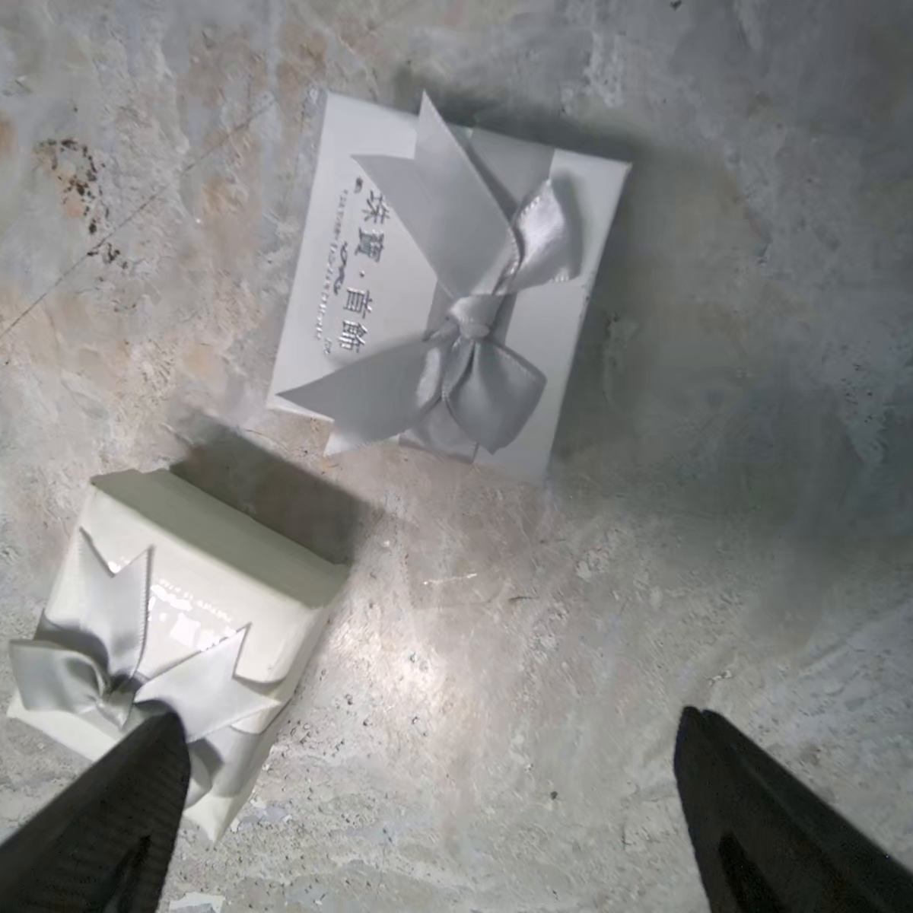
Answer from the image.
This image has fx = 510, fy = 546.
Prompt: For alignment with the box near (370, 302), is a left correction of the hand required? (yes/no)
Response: Yes

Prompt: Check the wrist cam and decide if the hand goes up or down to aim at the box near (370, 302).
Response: Up

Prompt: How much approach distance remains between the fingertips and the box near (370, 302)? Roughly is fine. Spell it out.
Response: Eight centimetres

